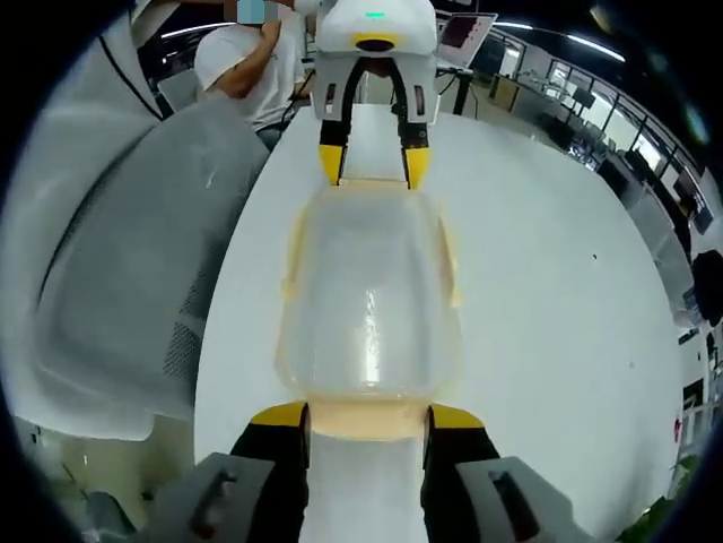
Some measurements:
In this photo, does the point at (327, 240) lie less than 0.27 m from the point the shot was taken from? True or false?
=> True
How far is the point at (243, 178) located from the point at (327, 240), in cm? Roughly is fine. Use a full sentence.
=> A straight line from the point at (243, 178) to the point at (327, 240) would be 24 cm long.
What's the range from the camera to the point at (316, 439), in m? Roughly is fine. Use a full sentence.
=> From where the picture was taken, the point at (316, 439) is about 0.17 m away.
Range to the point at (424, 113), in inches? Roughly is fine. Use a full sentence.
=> Measured from the camera, the point at (424, 113) is 6 in away.
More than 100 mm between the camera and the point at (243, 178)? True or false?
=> True
